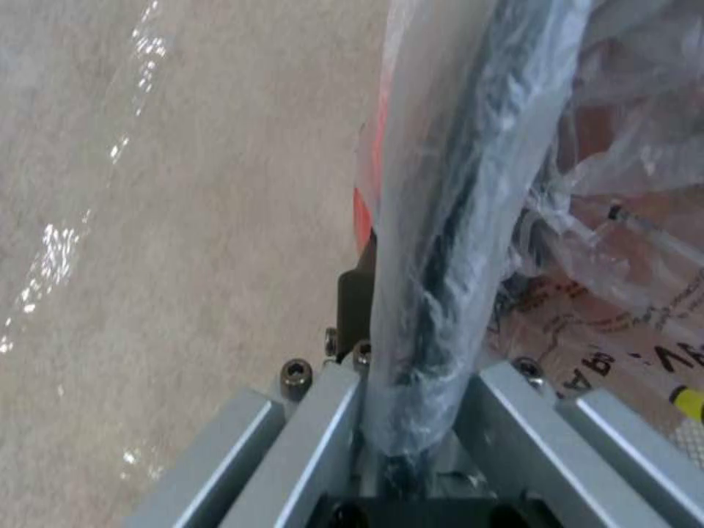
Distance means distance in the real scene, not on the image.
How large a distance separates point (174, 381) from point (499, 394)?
43.8 centimetres

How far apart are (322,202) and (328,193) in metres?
0.012

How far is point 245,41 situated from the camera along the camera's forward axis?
1.414ft

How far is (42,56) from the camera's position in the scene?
0.402 m

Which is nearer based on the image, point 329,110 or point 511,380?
point 511,380

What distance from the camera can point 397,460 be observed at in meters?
0.084

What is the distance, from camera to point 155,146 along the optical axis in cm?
42.0

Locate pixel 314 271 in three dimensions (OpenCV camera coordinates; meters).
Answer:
(-0.046, 0.008, 0.461)

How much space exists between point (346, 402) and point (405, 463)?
0.019 meters

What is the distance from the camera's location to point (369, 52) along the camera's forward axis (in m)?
0.466

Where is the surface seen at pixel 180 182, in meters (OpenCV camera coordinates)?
(-0.202, -0.072, 0.424)

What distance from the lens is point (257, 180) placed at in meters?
0.438

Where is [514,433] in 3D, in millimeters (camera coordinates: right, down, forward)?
(35, 27, 75)

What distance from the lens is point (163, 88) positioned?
1.376 feet

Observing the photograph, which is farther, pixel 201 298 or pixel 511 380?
pixel 201 298

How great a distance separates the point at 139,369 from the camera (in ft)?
1.394

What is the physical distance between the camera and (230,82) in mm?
430

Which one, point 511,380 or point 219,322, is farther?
point 219,322

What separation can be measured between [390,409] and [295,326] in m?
0.385

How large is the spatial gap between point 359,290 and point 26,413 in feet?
1.628
